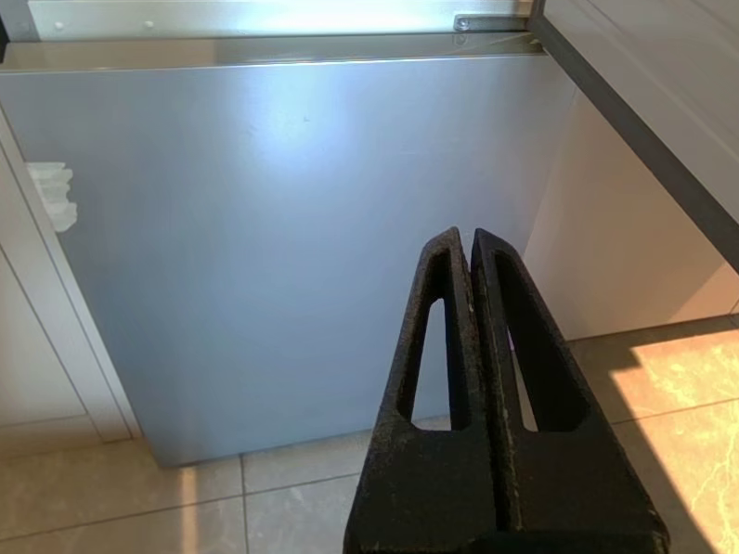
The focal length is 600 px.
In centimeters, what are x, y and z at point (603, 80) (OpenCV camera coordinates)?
(22.1, -18.6, 55.1)

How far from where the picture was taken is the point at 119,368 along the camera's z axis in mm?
910

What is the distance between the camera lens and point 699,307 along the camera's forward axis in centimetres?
132.2

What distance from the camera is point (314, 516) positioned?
43.89 inches

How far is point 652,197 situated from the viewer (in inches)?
39.53

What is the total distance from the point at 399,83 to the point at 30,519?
3.240 feet

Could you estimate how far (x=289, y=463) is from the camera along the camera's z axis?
1.183 meters

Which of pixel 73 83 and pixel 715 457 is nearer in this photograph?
pixel 73 83

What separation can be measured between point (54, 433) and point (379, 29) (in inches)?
36.23

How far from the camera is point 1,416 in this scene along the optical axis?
3.504 feet

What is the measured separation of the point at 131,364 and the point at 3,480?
463mm

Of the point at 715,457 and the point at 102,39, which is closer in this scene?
the point at 102,39

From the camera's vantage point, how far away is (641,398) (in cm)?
132.1

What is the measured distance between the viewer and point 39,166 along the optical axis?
65.0 cm

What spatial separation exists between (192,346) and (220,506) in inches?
14.89

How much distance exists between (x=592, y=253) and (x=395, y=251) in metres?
0.438

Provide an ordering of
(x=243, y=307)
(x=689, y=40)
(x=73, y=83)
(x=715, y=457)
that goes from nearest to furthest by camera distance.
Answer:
1. (x=689, y=40)
2. (x=73, y=83)
3. (x=243, y=307)
4. (x=715, y=457)

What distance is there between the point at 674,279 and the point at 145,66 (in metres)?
1.071

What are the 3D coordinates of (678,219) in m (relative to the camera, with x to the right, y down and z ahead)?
(0.566, -0.106, 1.065)

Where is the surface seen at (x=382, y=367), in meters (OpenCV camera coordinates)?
(0.021, 0.152, 1.020)

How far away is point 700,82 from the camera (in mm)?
426

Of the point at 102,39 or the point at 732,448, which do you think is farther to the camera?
the point at 732,448

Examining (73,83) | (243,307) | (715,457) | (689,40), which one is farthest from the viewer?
(715,457)
